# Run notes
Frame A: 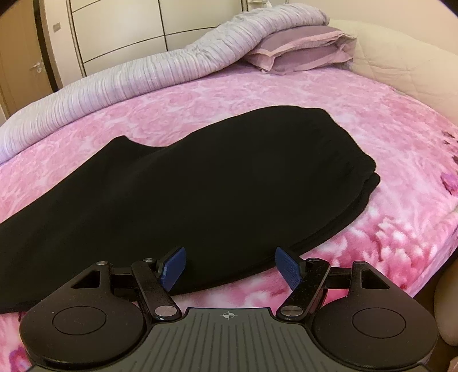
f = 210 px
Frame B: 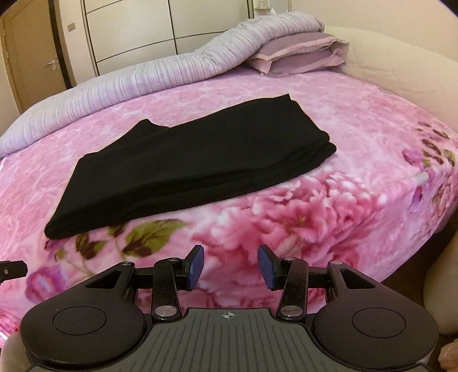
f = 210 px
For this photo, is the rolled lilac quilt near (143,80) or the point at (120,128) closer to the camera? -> point at (120,128)
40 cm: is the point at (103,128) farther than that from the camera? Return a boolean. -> true
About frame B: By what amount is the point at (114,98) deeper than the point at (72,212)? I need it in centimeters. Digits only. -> 49.7
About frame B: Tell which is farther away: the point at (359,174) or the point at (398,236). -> point at (398,236)
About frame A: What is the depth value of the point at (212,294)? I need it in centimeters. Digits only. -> 15.8
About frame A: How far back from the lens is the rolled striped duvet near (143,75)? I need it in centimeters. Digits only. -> 62.7
